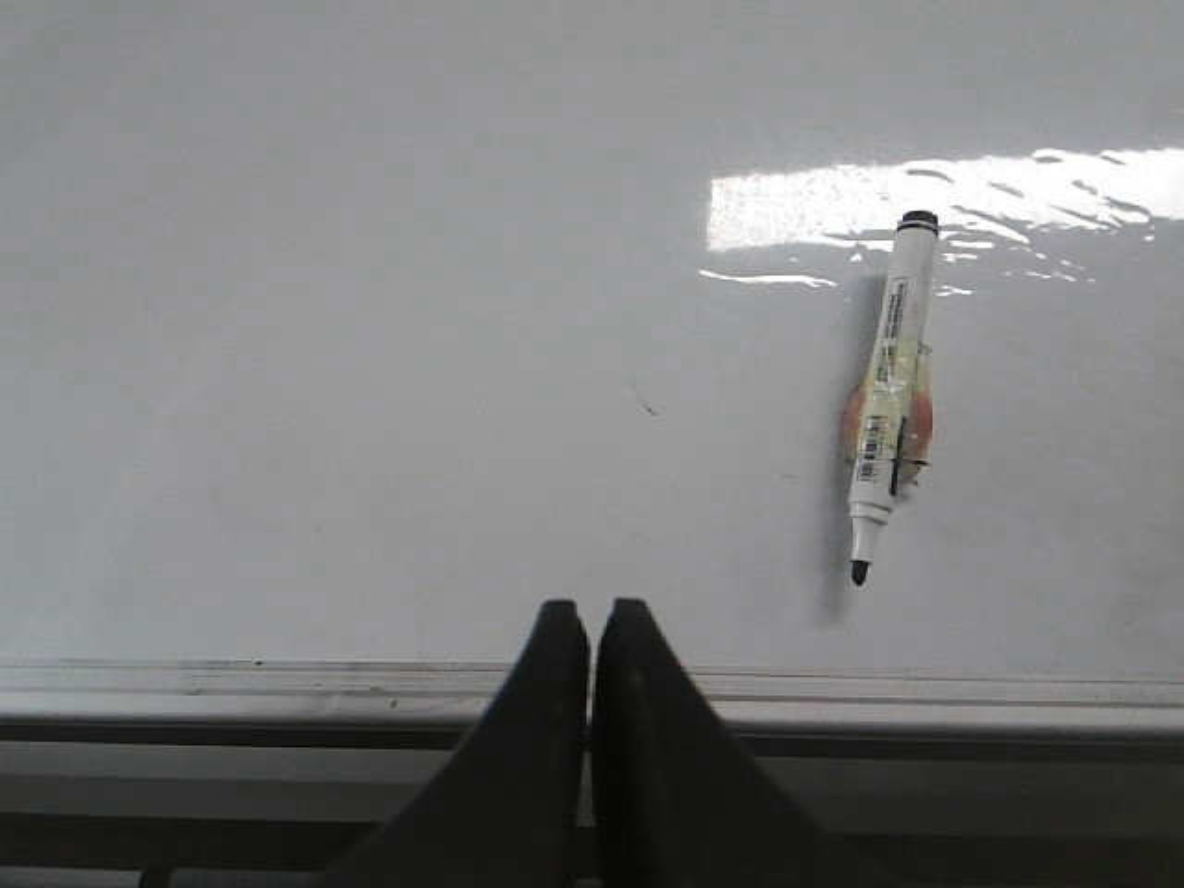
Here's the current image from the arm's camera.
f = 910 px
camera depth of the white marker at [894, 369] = 31.6cm
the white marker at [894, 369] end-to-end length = 14.1cm
